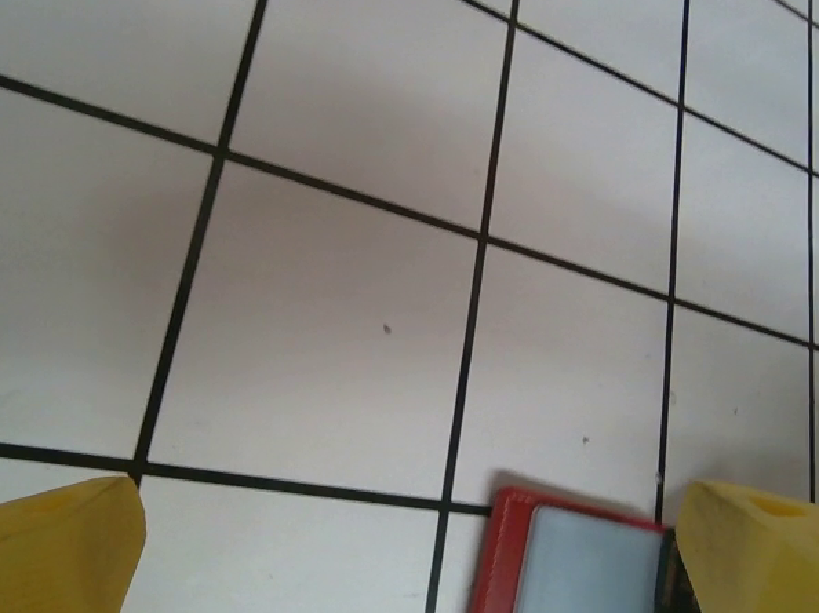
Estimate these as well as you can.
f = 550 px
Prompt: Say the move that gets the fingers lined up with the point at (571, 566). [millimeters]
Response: right 62 mm, down 107 mm

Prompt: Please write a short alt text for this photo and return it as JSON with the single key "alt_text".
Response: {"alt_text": "Pale tiles with dark grout lines, seen between two gripper fingers, with a flat object partly visible at the bottom edge."}

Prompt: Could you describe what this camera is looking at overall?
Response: The view looks down on a pale tiled surface crossed by dark grout lines, with a few small specks on the tiles. Yellow gripper fingers show at the lower left and lower right corners. Near the right one, a flat object with a red edge and a pale greyish panel is partly cut off by the bottom of the frame.

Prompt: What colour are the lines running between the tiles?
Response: The lines between the tiles are very dark, close to black.

